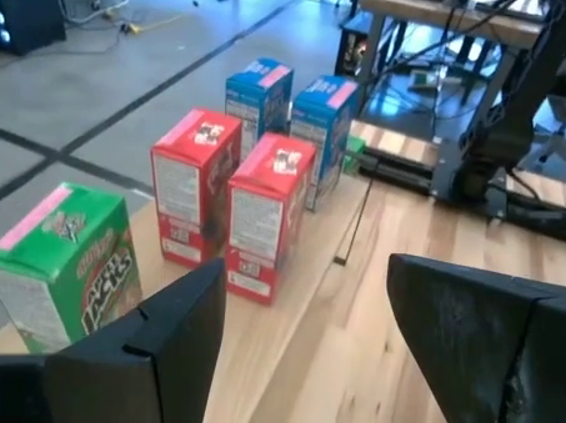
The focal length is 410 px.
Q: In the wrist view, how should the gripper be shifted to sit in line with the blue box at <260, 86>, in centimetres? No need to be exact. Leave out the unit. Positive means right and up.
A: (-2, +3)
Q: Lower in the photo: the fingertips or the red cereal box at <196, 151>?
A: The fingertips.
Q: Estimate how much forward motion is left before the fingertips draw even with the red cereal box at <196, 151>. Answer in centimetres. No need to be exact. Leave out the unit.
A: 20
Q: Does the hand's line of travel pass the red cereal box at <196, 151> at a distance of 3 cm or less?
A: No.
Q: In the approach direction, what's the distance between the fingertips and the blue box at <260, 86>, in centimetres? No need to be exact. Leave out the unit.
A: 30
